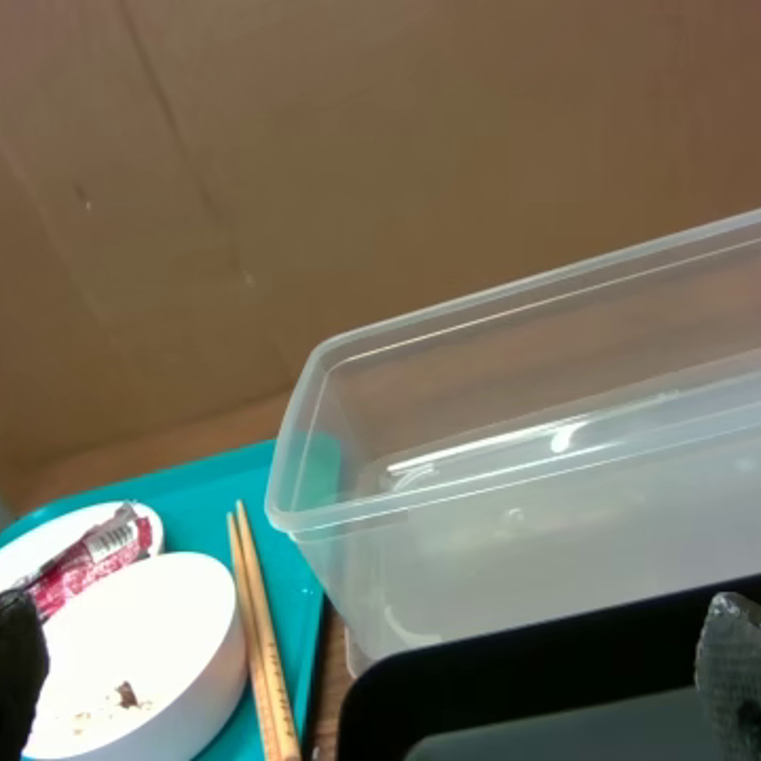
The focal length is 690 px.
If the end effector travels 50cm straight along where it's pointed, does it stop short of the white bowl @ (153, 637)?
Options: No | Yes
No
In the wrist camera, up or down from the end effector centerline, how far is the chopsticks @ (258, 637)?
Options: down 19.4cm | up 19.4cm
down 19.4cm
Quick one: lateral offset from the jaws to the white bowl @ (153, 637)?
Options: right 12.0cm | left 12.0cm
left 12.0cm
left/right distance from the fingertips to the chopsticks @ (258, 637)
Options: right 5.7cm | left 5.7cm
left 5.7cm
